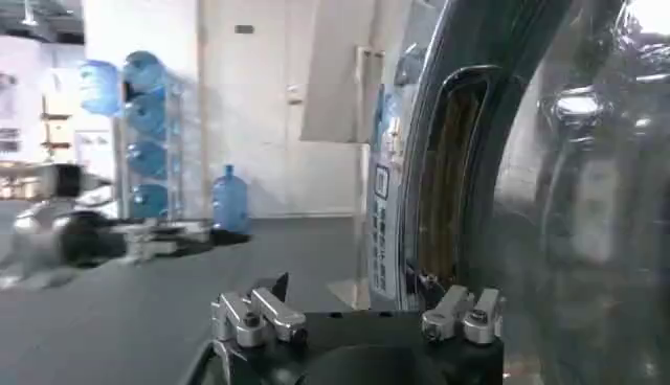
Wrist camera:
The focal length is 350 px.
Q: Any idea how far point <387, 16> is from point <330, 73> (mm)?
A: 313
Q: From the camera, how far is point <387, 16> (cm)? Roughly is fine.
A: 134
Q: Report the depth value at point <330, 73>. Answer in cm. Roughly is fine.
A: 136
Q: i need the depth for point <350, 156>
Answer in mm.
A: 3557
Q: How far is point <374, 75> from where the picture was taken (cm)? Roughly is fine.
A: 141
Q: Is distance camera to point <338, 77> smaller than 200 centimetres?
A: yep
